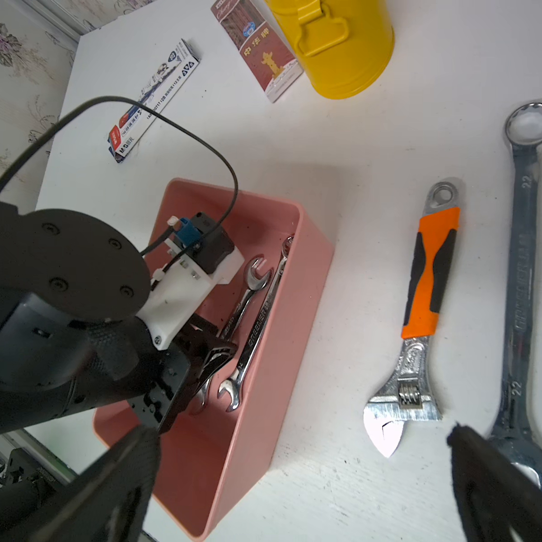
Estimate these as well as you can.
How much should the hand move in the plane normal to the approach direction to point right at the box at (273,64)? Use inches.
1.1 in left, 5.1 in up.

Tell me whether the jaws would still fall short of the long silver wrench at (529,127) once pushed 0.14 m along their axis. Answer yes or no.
Yes.

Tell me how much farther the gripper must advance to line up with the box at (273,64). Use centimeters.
Approximately 35.2 cm.

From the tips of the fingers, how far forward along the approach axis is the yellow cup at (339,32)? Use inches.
Approximately 9.2 in.

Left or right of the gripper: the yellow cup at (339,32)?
Right.

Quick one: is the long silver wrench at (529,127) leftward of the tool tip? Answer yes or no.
No.

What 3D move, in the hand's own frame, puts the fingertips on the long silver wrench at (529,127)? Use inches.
7.0 in right, 3.0 in up, 7.6 in forward.

